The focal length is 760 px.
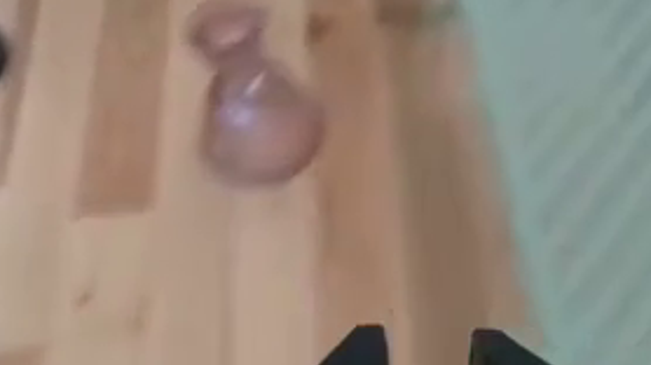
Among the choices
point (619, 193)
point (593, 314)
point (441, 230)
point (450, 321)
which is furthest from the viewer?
point (441, 230)

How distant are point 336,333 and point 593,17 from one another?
185 mm

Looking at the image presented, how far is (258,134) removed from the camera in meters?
0.402

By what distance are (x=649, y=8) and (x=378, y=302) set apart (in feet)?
0.595

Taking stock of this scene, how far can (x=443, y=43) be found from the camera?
0.454 meters

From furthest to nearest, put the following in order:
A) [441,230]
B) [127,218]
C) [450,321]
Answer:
1. [127,218]
2. [441,230]
3. [450,321]

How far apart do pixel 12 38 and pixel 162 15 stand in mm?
97

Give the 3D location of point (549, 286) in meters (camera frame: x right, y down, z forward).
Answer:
(0.066, 0.031, 0.222)

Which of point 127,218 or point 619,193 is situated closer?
point 619,193

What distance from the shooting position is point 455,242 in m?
0.384

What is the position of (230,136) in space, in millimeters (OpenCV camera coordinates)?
(-49, -23, 405)

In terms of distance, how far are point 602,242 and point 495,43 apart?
3.36 inches

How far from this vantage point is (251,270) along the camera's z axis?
1.281ft

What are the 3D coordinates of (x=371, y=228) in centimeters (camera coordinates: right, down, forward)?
(2.4, 2.4, 39.4)

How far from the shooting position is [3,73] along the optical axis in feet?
1.590

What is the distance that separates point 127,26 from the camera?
49.4 cm

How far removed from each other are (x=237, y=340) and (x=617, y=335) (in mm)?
206

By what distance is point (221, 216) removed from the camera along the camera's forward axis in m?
0.410

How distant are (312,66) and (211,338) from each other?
0.174 m

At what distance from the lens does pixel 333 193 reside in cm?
40.9

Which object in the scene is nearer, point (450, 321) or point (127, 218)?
point (450, 321)

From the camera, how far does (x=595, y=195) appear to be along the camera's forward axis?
0.773 feet

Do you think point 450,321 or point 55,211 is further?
point 55,211
